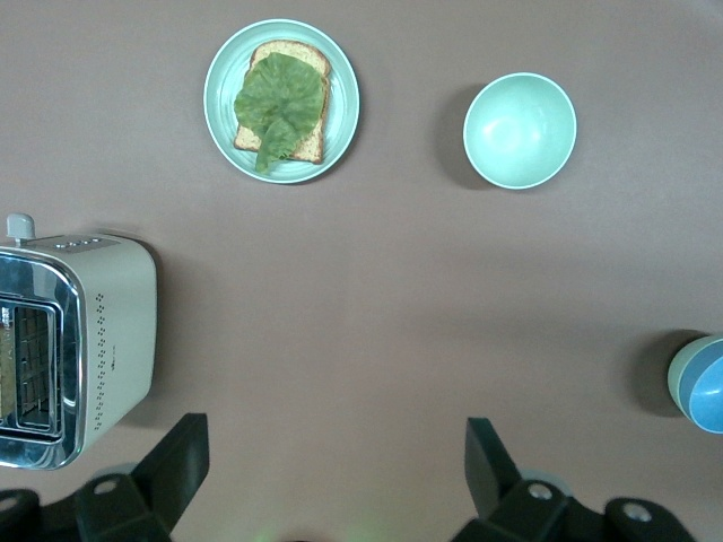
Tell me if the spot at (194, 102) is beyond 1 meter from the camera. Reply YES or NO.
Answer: NO
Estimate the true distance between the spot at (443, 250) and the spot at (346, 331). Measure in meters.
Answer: 0.179 meters
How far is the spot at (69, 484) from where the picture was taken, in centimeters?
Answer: 69.3 centimeters
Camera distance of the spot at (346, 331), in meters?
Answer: 0.631 meters
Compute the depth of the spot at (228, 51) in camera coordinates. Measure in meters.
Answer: 0.549 meters
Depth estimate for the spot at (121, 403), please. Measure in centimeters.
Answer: 55.6 centimeters
